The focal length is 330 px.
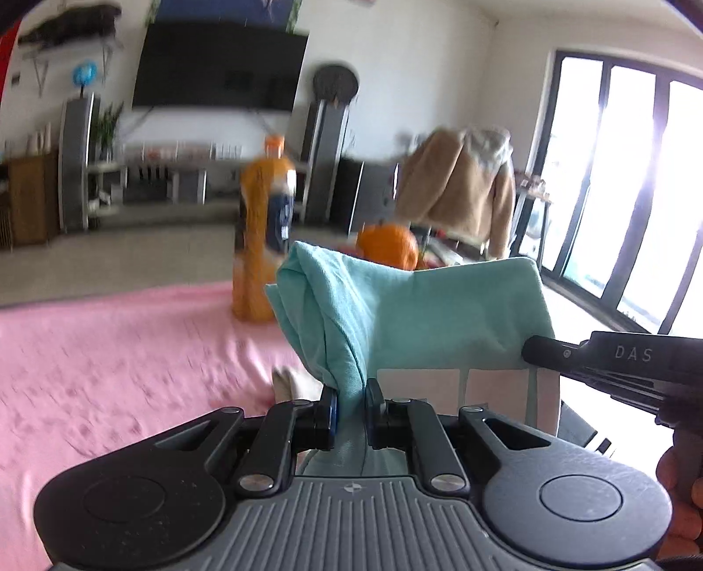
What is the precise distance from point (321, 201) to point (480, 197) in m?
1.25

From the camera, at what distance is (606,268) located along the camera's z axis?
2.05 meters

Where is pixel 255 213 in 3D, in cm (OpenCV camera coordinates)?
(-13.2, -12.8, 40.8)

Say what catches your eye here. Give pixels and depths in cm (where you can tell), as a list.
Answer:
- round orange fruit (387,245): 50.7 cm
- blurred orange plastic bottle (259,237): 42.7 cm
- soft turquoise cotton garment (413,307)
- tan fleece jacket (462,185): 144.0 cm
- pink fuzzy worktop (110,359): 34.5 cm

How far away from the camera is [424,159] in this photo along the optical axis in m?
1.42

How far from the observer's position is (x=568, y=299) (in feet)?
7.17

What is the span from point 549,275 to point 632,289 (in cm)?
76.9

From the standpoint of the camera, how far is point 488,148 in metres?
1.41

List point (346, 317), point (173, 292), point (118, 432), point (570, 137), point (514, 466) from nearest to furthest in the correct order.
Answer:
point (514, 466)
point (346, 317)
point (118, 432)
point (173, 292)
point (570, 137)

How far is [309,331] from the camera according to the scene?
0.14 m

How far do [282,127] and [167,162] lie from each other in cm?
86.4

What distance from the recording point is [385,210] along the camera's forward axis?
2362 mm

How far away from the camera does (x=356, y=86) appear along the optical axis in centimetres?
208.7

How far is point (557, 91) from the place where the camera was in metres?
2.01

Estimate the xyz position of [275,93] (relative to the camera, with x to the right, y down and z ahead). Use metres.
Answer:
(-0.551, -1.517, 1.883)

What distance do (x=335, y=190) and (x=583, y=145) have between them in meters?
2.16

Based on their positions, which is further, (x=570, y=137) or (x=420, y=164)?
(x=570, y=137)

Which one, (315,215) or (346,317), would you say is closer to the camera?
(346,317)
